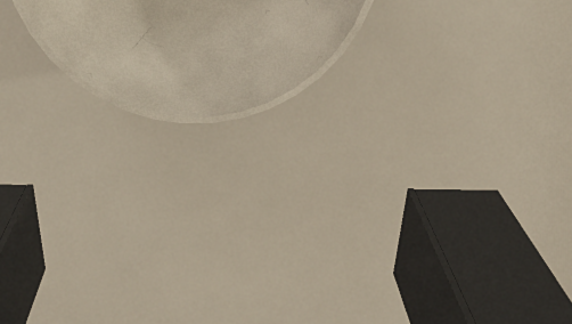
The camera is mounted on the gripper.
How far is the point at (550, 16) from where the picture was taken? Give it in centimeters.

31.4

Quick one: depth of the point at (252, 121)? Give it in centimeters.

33.1

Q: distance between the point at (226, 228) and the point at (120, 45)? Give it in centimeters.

12.9

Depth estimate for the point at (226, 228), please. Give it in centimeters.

36.6

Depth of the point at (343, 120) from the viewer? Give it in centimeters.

33.5

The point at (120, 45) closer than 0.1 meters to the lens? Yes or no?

No.

